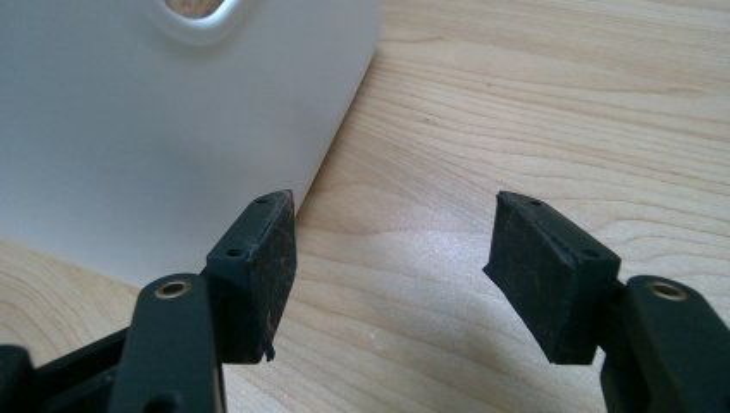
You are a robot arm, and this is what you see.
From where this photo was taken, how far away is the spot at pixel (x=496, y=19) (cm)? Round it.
19 cm
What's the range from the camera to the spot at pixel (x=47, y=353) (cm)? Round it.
15 cm
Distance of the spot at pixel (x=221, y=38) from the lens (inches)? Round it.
3 in
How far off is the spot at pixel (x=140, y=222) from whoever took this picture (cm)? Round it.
9 cm
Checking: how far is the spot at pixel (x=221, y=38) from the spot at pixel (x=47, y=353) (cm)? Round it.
15 cm
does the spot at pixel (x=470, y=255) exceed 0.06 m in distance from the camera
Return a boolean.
true
